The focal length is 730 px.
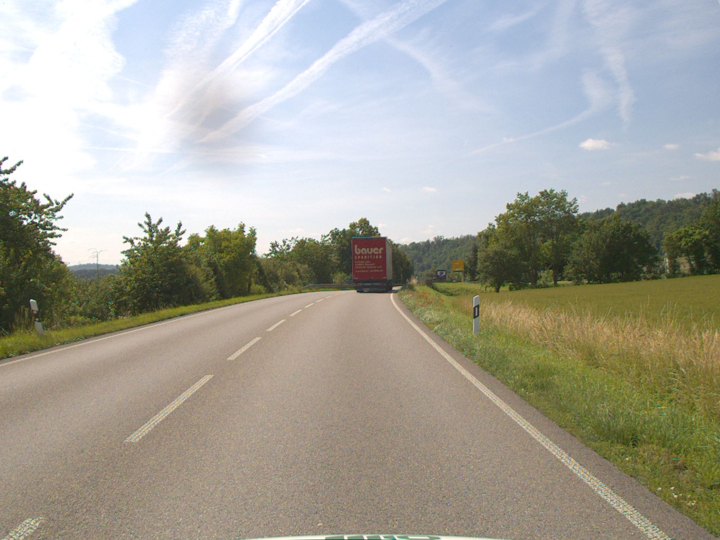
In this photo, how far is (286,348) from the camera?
1408 cm

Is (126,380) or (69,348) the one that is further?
(69,348)

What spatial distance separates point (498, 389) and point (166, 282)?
2930cm

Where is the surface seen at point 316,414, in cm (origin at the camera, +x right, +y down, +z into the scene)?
(-46, 146, 768)

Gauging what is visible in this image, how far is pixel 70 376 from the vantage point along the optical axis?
10432 millimetres

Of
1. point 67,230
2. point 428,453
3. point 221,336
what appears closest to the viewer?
point 428,453

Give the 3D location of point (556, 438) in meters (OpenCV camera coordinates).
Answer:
(1.81, 1.47, 6.72)

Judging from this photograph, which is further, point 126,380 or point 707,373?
point 126,380

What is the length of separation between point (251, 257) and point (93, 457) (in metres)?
50.7

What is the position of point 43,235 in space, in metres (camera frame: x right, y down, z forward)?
(-13.61, -1.43, 30.97)

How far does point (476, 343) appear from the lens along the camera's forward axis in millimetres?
13227

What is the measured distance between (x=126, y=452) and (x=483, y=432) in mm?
3225

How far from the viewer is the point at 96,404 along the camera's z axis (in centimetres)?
813

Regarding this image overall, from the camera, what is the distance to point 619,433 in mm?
6753

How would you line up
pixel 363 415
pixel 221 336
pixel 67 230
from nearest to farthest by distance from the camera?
1. pixel 363 415
2. pixel 221 336
3. pixel 67 230

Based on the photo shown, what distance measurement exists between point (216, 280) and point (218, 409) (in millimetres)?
40153

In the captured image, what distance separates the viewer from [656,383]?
983 cm

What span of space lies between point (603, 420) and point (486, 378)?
3.45 m

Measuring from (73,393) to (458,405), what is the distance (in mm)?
4716

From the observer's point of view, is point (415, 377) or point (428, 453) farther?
point (415, 377)

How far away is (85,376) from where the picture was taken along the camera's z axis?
10.3 meters

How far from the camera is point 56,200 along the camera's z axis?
33672mm

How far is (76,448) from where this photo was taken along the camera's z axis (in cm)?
610
